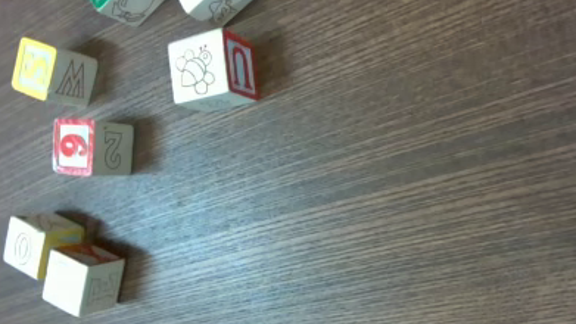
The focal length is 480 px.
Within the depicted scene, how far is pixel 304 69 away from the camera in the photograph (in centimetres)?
23.8

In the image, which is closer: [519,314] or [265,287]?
[519,314]

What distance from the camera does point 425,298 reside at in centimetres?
21.1

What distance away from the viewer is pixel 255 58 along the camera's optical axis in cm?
24.8

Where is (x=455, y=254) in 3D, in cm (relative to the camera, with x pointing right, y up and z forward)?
(7.4, -4.0, 20.6)

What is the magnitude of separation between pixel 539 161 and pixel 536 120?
0.67 inches

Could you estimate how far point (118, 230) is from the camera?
282 mm

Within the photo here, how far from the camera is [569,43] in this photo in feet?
0.632

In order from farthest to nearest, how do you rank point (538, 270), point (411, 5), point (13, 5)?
1. point (13, 5)
2. point (411, 5)
3. point (538, 270)

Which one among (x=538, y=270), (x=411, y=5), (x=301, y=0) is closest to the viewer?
(x=538, y=270)

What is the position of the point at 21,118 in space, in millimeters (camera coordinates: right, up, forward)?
(-176, 28, 317)

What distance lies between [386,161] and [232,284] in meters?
0.104

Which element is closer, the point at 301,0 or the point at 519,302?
the point at 519,302

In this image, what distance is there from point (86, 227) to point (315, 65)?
173mm

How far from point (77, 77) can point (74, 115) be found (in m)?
0.029

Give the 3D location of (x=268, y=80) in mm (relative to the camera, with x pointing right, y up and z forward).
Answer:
(-10, 41, 245)

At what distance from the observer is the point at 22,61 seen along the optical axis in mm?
273

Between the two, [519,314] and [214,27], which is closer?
[519,314]

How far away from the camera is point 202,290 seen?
10.15 inches

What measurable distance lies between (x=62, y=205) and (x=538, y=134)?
270 mm

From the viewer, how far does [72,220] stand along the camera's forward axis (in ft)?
0.975

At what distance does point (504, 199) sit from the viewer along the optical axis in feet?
0.654

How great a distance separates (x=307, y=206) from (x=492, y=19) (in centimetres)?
11.6
